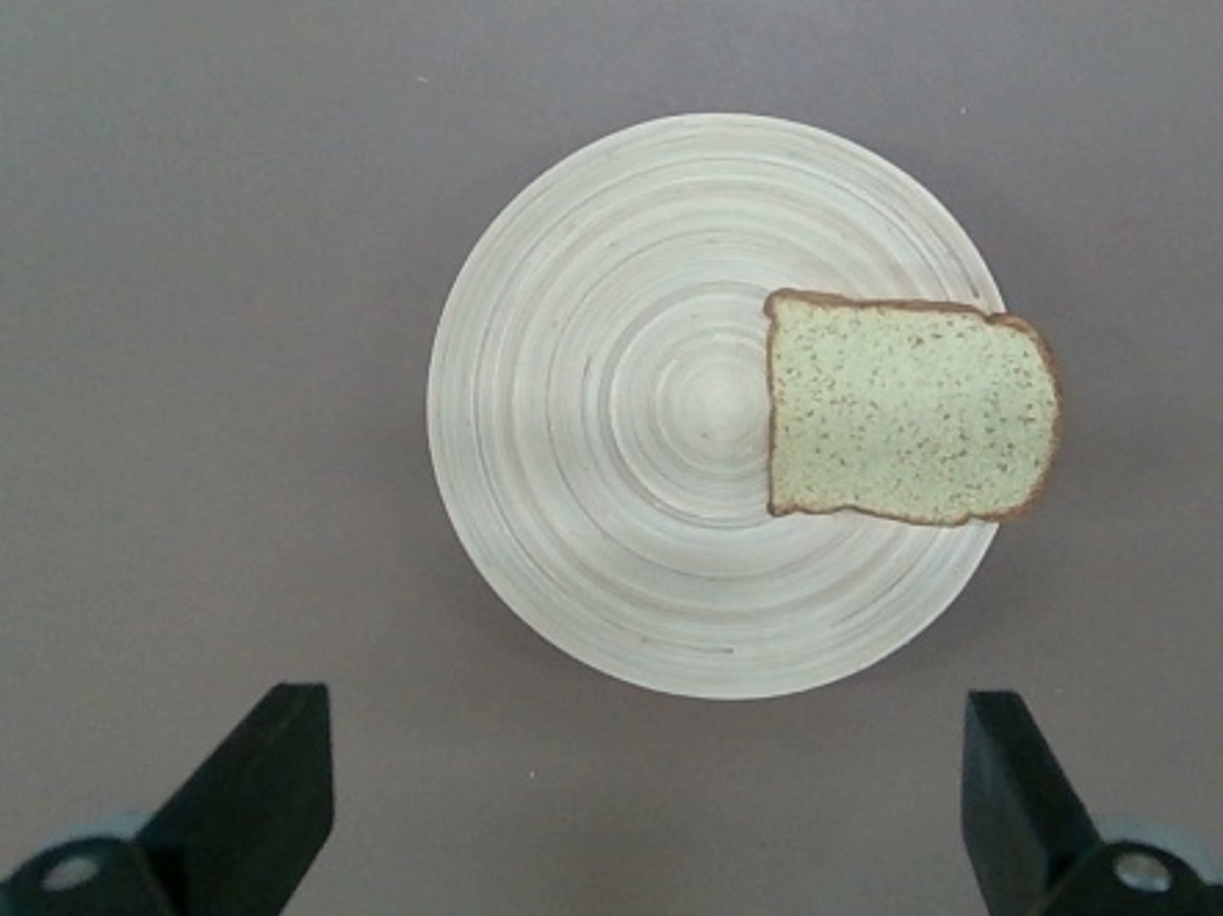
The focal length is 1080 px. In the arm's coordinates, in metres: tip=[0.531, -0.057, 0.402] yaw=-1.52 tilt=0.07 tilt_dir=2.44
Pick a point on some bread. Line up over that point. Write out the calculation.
Bread: at (917, 410)
Spot straight below the gripper: (739, 317)
Offset right in the image ≈ 0.086 m
Offset up in the image ≈ -0.041 m
Image right, in the arm's axes = (cos(yaw), sin(yaw)) = (cos(-1.52), sin(-1.52)) = (0.051, -0.999)
Image up, in the arm's axes = (-sin(yaw), cos(yaw)) = (0.999, 0.051)
Move = offset right × image right + offset up × image up = 0.086 × (0.051, -0.999) + (-0.041) × (0.999, 0.051) = (-0.037, -0.088) m
Goal = tip + move = (0.531, -0.057) + (-0.037, -0.088) = (0.494, -0.145) m
Distance to move = √((-0.037)² + (-0.088)²) = 0.095 m
Lined up to begin with (within 0.02 m)? 0.095 ≥ 0.02, so no
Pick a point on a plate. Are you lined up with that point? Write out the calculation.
Plate: at (596, 374)
Spot straight below the gripper: (739, 317)
Offset right in the image ≈ -0.076 m
Offset up in the image ≈ -0.029 m
Image right, in the arm's axes = (cos(yaw), sin(yaw)) = (cos(-1.52), sin(-1.52)) = (0.051, -0.999)
Image up, in the arm's axes = (-sin(yaw), cos(yaw)) = (0.999, 0.051)
Move = offset right × image right + offset up × image up = -0.076 × (0.051, -0.999) + (-0.029) × (0.999, 0.051) = (-0.033, 0.074) m
Goal = tip + move = (0.531, -0.057) + (-0.033, 0.074) = (0.498, 0.017) m
Distance to move = √((-0.033)² + 0.074²) = 0.081 m
Lined up (within 0.02 m)? 0.081 ≥ 0.02, so no
